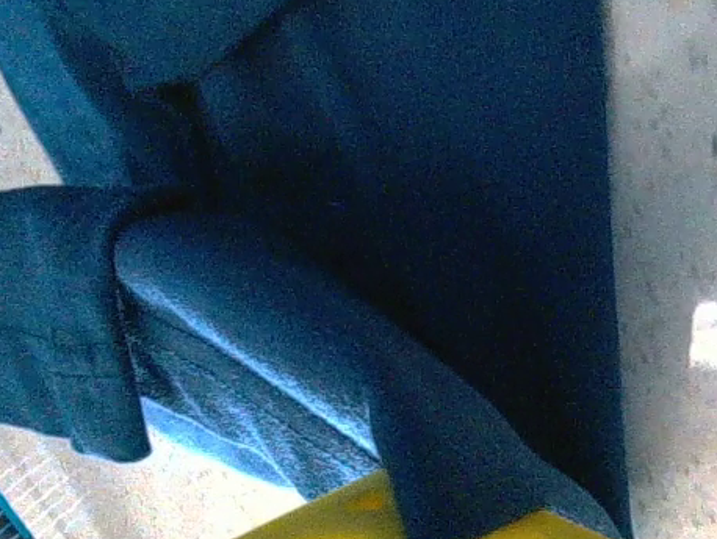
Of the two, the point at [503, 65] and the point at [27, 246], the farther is the point at [27, 246].
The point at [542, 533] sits 6.9 centimeters from the camera.
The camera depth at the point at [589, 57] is 12.2 centimeters.
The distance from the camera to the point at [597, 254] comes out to 14.1 centimeters.
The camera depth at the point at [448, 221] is 15.8 centimeters.
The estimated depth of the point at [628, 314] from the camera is 14.6 centimeters.
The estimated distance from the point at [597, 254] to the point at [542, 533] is 8.7 centimeters.
